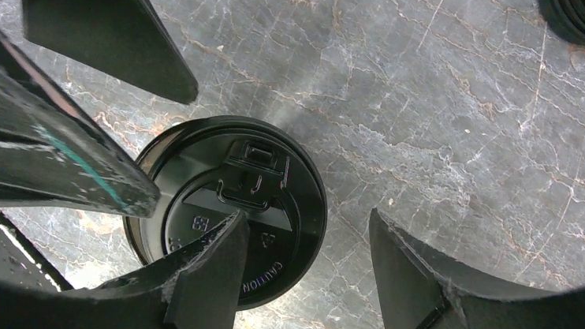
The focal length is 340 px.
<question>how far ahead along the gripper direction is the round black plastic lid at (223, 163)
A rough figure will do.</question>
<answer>2 centimetres</answer>
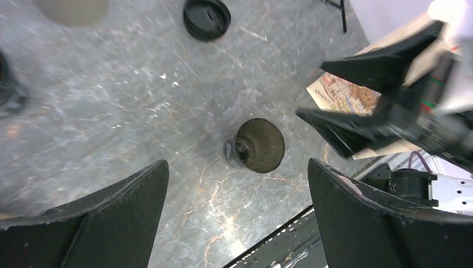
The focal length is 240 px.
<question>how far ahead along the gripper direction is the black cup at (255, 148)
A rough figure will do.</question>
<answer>20 centimetres</answer>
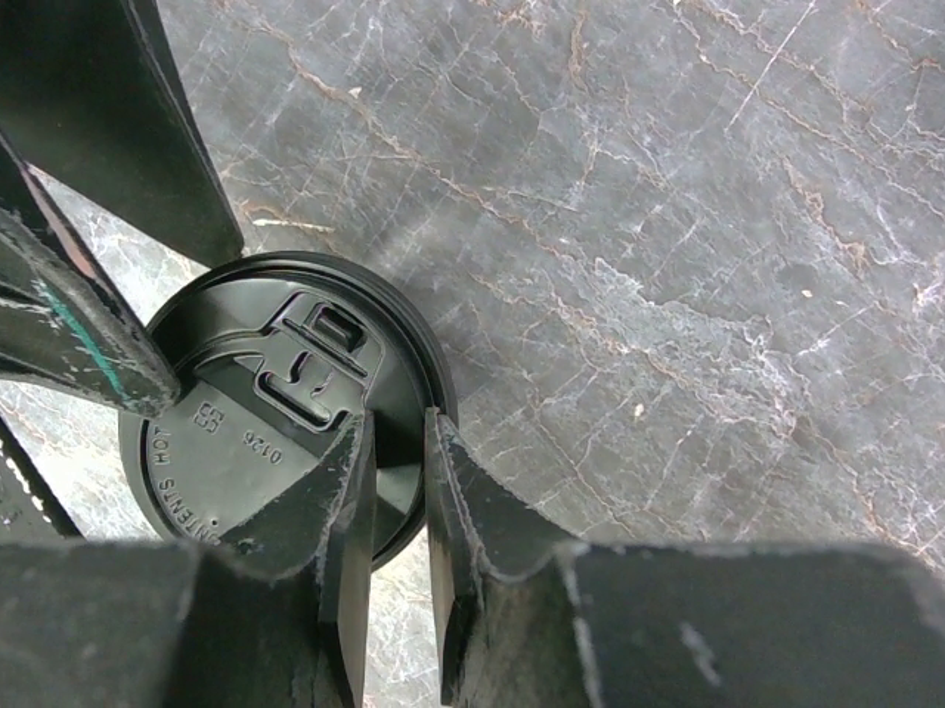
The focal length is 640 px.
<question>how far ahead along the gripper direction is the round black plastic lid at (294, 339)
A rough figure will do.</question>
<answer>2 centimetres</answer>
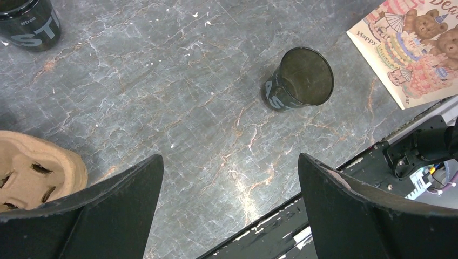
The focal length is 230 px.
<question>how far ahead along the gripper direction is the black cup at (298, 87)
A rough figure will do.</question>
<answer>23 centimetres</answer>
